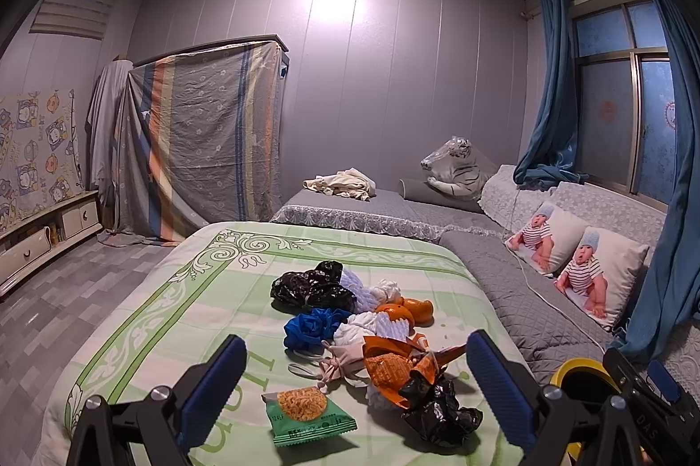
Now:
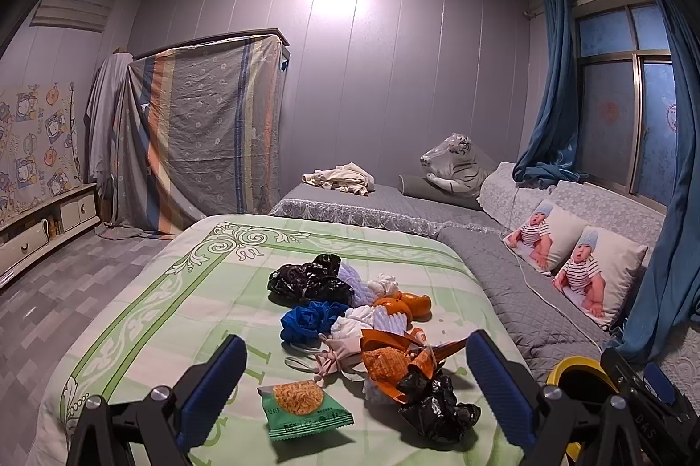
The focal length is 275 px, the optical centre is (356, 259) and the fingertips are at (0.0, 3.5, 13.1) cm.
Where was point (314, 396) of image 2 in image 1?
[317, 402]
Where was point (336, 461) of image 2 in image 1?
out of view
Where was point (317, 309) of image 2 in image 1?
[320, 316]
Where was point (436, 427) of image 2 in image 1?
[439, 431]
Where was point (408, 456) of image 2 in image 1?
[411, 460]
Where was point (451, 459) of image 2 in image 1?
[454, 463]
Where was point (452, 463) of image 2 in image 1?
out of view
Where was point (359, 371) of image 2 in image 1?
[362, 377]
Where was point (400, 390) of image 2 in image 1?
[402, 395]
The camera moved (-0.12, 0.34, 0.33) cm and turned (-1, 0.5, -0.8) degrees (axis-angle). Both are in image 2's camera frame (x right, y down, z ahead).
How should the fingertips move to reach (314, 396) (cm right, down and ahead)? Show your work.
In image 1: (317, 402)
Lens distortion: too large to triangulate
Depth: about 23.3 cm
Right of the camera: about -3.9 cm
Down from the camera: about 12.9 cm
Offset = (right, down, depth) - fingertips = (-3.9, 12.9, 23.3) - (0.0, 3.5, 13.1) = (-3.9, 9.4, 10.2) cm
Is that point where the fingertips would close? no
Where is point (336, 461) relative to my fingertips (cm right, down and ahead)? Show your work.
In image 1: out of view, so can't triangulate
Depth: about 20.2 cm
Right of the camera: about -1.8 cm
Down from the camera: about 18.6 cm
Offset = (right, down, depth) - fingertips = (-1.8, 18.6, 20.2) - (0.0, 3.5, 13.1) = (-1.8, 15.1, 7.1) cm
Is that point where the fingertips would close? no
